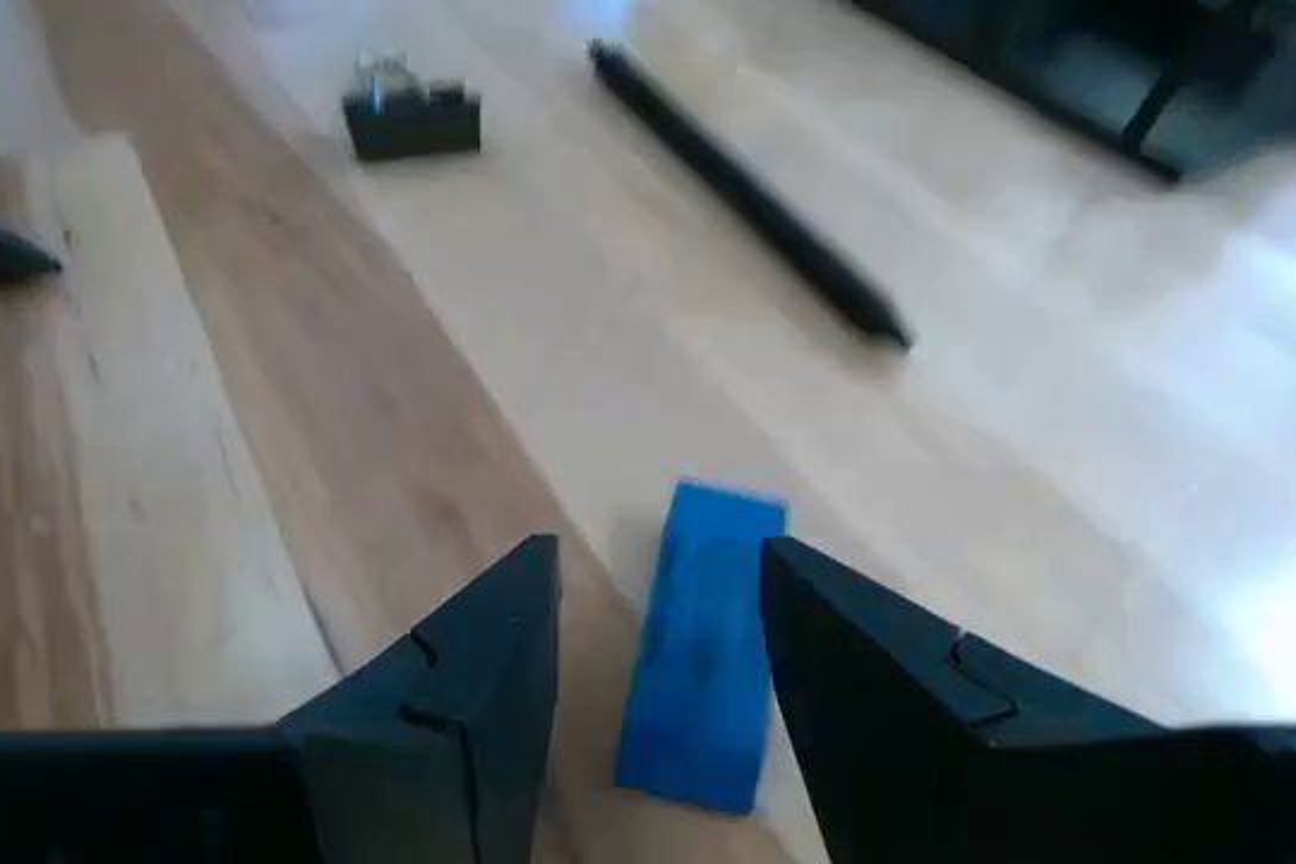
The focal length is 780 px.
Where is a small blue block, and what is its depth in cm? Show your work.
Location: (702, 637)
Opposite edges: (681, 803), (743, 493)
Span in the image = sqrt((743 - 681)**2 + (803 - 493)**2) = 316 px
Physical span ~ 4.9 cm
Distance = focal length * physical span / span in the image = 780 * 4.9 / 316 = 12.1 cm
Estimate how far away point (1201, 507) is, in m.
0.148
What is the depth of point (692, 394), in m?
0.156
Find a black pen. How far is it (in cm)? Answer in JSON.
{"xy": [747, 195], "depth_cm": 19.6}
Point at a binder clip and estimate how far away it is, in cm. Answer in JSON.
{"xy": [406, 114], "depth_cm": 19.7}
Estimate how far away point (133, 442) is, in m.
0.136
